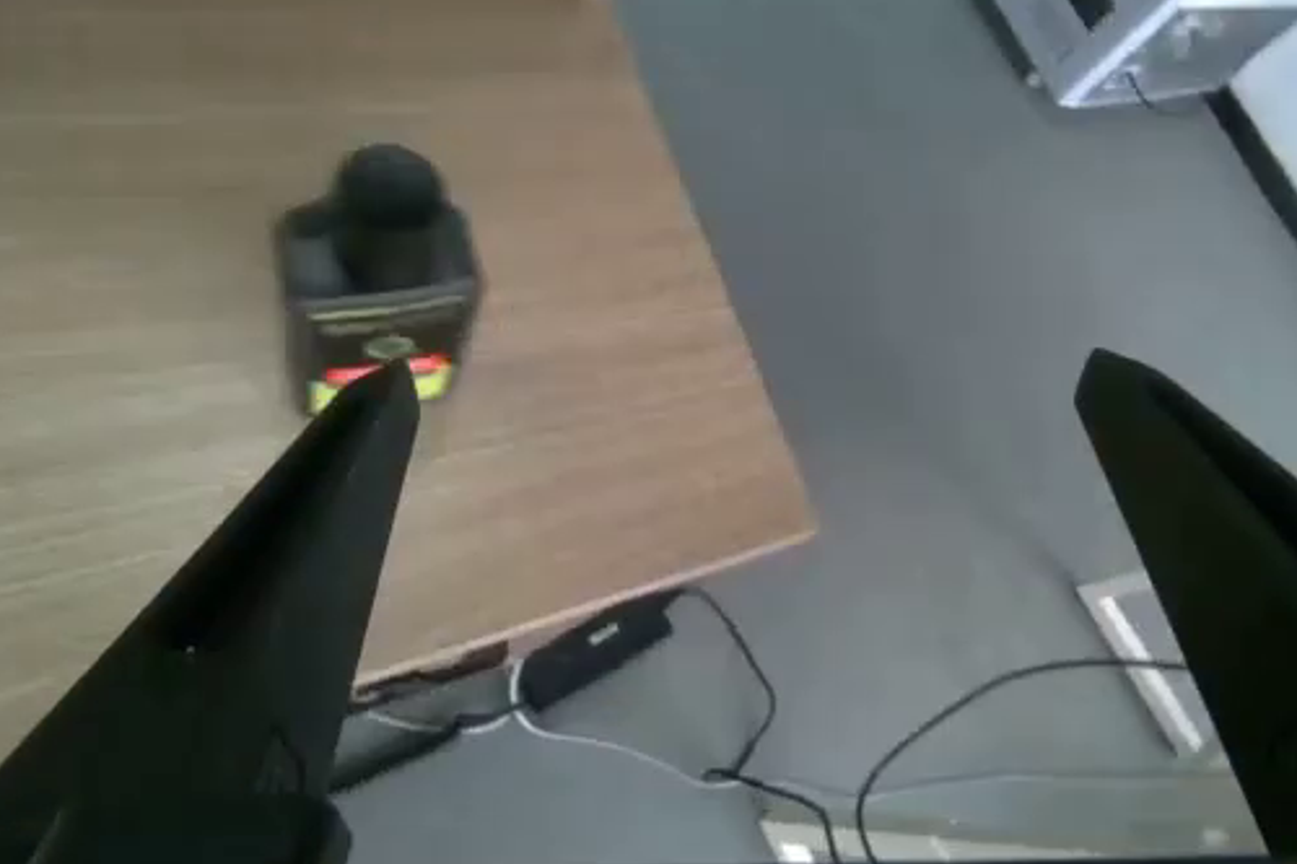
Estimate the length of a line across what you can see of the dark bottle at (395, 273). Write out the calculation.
Actual size ≈ 6.1 cm
Endpoints: (281, 285), (479, 265)
Size in the image = √((479 - 281)² + (285 - 265)²) = 199 px
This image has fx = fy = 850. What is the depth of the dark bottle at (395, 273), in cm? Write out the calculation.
Distance = focal length × actual size / size in the image = 850 × 6.1 / 199 = 26.1 cm
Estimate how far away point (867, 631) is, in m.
1.30
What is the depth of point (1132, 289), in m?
1.85
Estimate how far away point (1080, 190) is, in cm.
188.7
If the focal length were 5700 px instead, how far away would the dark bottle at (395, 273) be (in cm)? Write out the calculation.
Distance = focal length × actual size / size in the image = 5700 × 6.1 / 199 = 174.7 cm
